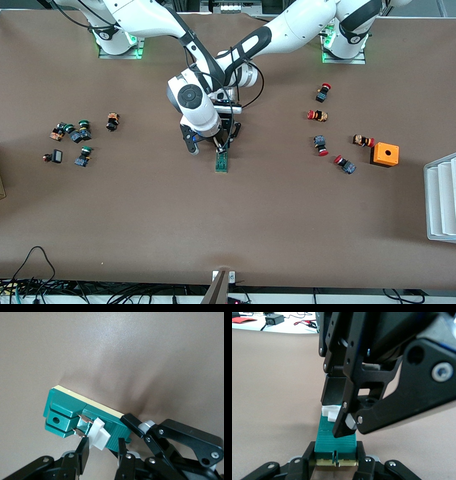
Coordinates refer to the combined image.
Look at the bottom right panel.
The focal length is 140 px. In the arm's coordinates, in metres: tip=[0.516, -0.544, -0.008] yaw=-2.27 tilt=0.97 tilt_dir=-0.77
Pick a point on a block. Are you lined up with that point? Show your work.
Block: pixel (334, 442)
Spot straight below the gripper: (336, 448)
Gap right in the picture ≈ -0.003 m
Gap up in the picture ≈ -0.010 m, ignoring height (the point only appears above the landing spot because of the viewpoint)
Picture right, in the arm's axes = (cos(yaw), sin(yaw)) = (cos(-2.27), sin(-2.27)) = (-0.644, -0.765)
Picture up, in the arm's axes = (-sin(yaw), cos(yaw)) = (0.765, -0.644)
Move = gap right × picture right + gap up × picture up = -0.003 × (-0.644, -0.765) + (-0.010) × (0.765, -0.644) = (-0.006, 0.009) m
Goal = tip + move = (0.516, -0.544) + (-0.006, 0.009) = (0.510, -0.535) m
Distance to move = √((-0.006)² + 0.009²) = 0.011 m
Lined up (within 0.02 m)? 0.011 < 0.02, so yes
